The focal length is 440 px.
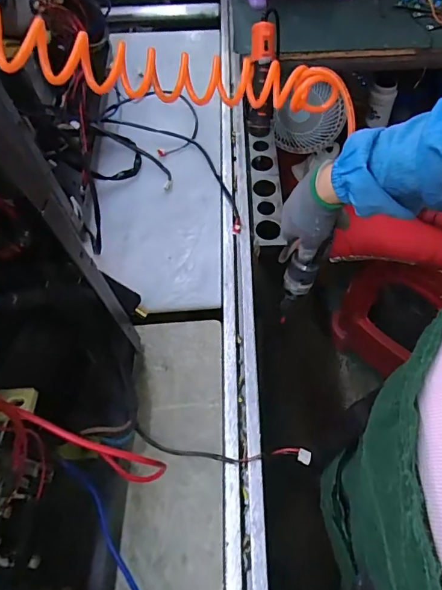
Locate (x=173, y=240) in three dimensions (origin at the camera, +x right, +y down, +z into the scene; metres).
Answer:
(-0.068, -0.084, 0.663)

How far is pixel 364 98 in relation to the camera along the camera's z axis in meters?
1.12

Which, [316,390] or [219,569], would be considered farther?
[316,390]

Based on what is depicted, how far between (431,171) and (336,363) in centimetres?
96.4

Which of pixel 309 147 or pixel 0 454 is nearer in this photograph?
pixel 0 454

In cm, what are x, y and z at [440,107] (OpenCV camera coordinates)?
(20.4, -17.4, 36.7)

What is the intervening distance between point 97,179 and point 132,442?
0.40 metres

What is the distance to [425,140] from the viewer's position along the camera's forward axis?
364mm

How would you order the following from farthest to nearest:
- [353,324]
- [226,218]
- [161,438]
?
[353,324] > [226,218] > [161,438]

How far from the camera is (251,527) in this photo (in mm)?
481

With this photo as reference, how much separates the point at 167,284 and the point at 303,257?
19.2 centimetres

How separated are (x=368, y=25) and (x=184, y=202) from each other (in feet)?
1.91

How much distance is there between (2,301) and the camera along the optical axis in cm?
33.1

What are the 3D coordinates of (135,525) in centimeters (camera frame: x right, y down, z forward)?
(-8.1, 22.3, 49.1)

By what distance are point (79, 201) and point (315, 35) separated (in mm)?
596

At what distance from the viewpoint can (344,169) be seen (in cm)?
43.0

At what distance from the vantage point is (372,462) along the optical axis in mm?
297

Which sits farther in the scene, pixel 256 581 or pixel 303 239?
pixel 303 239

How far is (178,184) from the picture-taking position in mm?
704

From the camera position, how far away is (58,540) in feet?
1.58

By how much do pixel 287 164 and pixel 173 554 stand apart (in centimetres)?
92.7

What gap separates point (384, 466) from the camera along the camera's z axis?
288 mm

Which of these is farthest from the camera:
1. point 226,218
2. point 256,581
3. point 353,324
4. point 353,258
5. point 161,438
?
point 353,324
